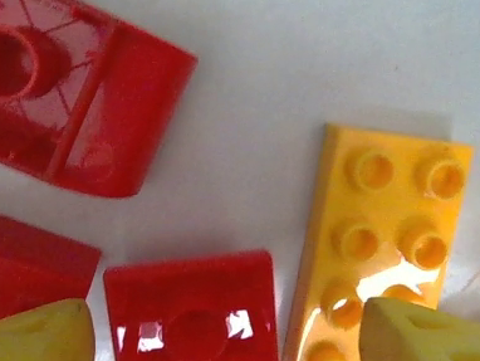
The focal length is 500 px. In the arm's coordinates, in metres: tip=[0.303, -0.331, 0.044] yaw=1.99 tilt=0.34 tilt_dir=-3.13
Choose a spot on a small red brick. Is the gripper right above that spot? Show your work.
Small red brick: at (192, 342)
Spot straight below the gripper: (223, 314)
Error right in the image: about -0.006 m
Error up in the image: about -0.006 m
Image right, in the arm's axes = (cos(yaw), sin(yaw)) = (cos(1.99), sin(1.99)) = (-0.407, 0.913)
Image up, in the arm's axes = (-sin(yaw), cos(yaw)) = (-0.913, -0.407)
Move = error right * image right + error up * image up = -0.006 * (-0.407, 0.913) + (-0.006) * (-0.913, -0.407) = (0.008, -0.003) m
New position = tip + move = (0.303, -0.331) + (0.008, -0.003) = (0.311, -0.334) m
Length of the move = sqrt(0.008^2 + (-0.003)^2) = 0.009 m
Lined up (within 0.02 m)? 0.009 < 0.02, so yes
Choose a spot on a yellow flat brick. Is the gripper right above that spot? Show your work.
Yellow flat brick: at (377, 248)
Spot straight below the gripper: (223, 314)
Error right in the image: about 0.035 m
Error up in the image: about 0.008 m
Image right, in the arm's axes = (cos(yaw), sin(yaw)) = (cos(1.99), sin(1.99)) = (-0.407, 0.913)
Image up, in the arm's axes = (-sin(yaw), cos(yaw)) = (-0.913, -0.407)
Move = error right * image right + error up * image up = 0.035 * (-0.407, 0.913) + 0.008 * (-0.913, -0.407) = (-0.022, 0.029) m
New position = tip + move = (0.303, -0.331) + (-0.022, 0.029) = (0.281, -0.302) m
Length of the move = sqrt((-0.022)^2 + 0.029^2) = 0.036 m
Lined up (within 0.02 m)? 0.036 >= 0.02, so no
